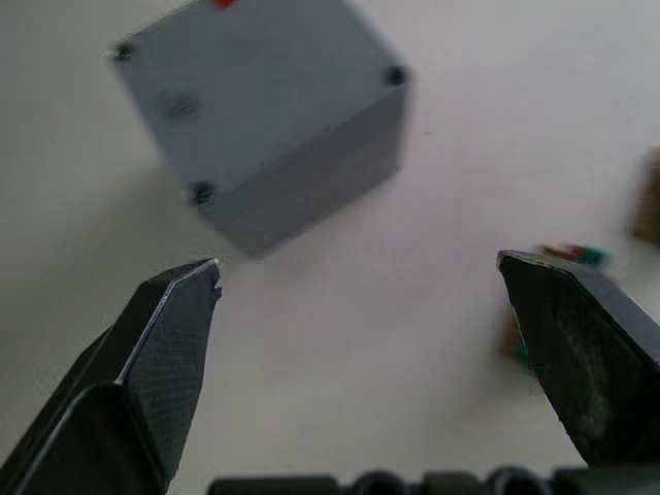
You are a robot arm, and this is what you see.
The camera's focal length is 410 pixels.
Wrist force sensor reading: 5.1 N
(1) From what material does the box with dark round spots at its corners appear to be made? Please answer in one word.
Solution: Plastic
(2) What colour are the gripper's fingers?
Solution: The gripper's fingers are black.
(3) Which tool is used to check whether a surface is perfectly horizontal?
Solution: A spirit level
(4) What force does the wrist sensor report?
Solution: 5.1 N
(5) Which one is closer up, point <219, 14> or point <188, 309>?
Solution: point <188, 309>
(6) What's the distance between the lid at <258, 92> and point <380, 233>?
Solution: about 2.9 inches
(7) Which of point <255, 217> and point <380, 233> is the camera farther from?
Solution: point <380, 233>
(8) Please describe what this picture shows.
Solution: The picture shows a blurred view past two gripper fingers towards a grey box on a pale surface, with small, partly visible brown and green objects at the right.
